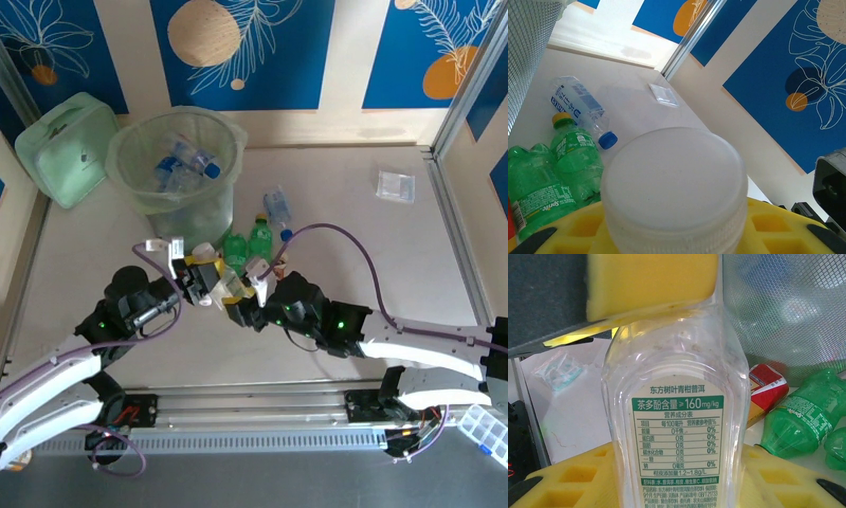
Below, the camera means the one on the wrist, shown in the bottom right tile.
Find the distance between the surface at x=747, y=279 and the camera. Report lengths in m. 0.233 metres
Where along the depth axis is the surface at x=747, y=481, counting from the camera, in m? 0.063 metres
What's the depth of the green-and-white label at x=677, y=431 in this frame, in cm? 6.9 centimetres
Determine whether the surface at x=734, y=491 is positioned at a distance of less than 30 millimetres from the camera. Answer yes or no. no
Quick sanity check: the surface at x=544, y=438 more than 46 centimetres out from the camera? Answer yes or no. no
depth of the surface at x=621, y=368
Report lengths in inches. 2.7 inches
